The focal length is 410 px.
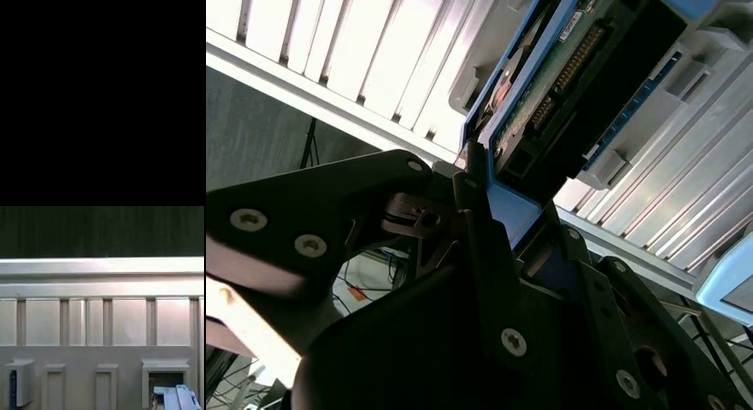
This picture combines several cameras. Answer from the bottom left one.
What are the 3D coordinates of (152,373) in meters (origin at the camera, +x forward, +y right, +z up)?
(0.340, 0.042, -0.055)

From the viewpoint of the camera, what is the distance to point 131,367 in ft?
1.184

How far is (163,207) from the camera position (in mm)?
1186

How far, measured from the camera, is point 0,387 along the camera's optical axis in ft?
1.230

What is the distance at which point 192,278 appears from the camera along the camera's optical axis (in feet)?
1.206

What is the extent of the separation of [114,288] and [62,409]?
117 mm

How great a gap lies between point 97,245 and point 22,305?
2.771 ft

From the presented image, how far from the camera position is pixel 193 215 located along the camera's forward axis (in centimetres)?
117.3

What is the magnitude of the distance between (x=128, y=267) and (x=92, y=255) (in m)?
0.849

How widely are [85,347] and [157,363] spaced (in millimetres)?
68

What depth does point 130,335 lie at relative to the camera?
1.217ft

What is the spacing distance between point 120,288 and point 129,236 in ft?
2.781

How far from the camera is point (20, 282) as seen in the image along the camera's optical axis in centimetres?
38.7

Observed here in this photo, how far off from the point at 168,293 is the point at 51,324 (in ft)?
0.359

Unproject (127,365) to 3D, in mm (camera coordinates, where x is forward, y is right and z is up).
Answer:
(361, 23, -50)

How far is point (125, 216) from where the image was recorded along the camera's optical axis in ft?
3.943

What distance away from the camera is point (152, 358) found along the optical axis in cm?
35.8

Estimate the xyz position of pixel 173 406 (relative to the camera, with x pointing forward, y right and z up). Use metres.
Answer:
(0.216, 0.039, -0.053)
